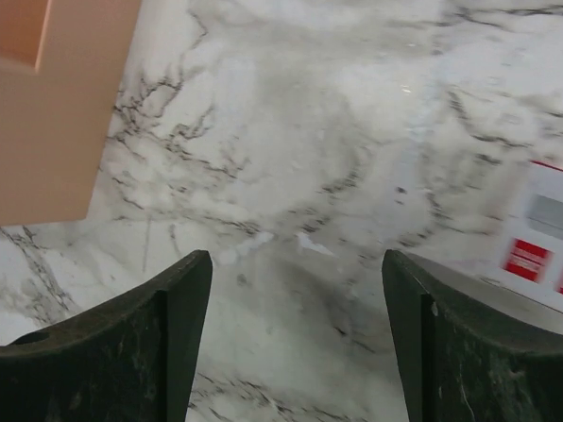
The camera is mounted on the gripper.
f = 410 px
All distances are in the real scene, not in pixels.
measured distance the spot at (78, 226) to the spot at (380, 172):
19.2cm
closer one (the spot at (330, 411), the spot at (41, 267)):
the spot at (330, 411)
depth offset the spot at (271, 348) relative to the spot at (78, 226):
-7.4cm
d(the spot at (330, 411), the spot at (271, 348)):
3.6cm
